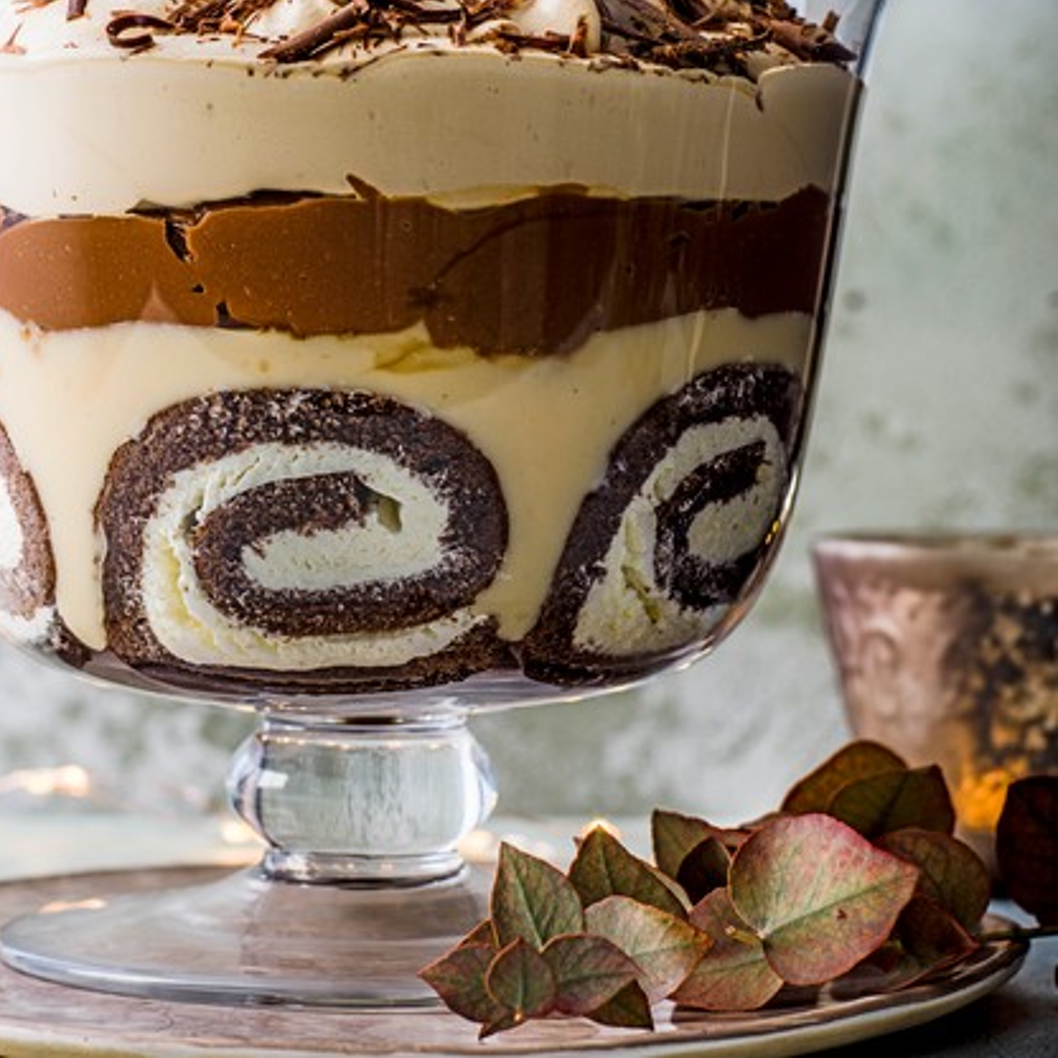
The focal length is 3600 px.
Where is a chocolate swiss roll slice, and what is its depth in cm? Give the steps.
Location: (301, 542)
Edges: (103, 537), (499, 553)
Apparent span = sqrt((499 - 103)**2 + (553 - 537)**2) = 396 px
True span ~ 7.0 cm
Distance from the camera = focal length * true span / apparent span = 3600 * 7.0 / 396 = 63.6 cm
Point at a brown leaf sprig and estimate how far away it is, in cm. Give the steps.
Location: (748, 904)
Edges: (423, 975), (1054, 838)
Apparent span = sqrt((1054 - 423)**2 + (975 - 838)**2) = 646 px
True span ~ 11.1 cm
Distance from the camera = focal length * true span / apparent span = 3600 * 11.1 / 646 = 61.9 cm
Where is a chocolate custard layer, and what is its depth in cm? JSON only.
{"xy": [390, 265], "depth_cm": 62.1}
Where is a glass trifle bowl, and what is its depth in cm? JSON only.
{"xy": [364, 296], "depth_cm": 62.2}
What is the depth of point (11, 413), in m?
0.662
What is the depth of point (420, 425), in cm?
62.8
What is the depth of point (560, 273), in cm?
63.2
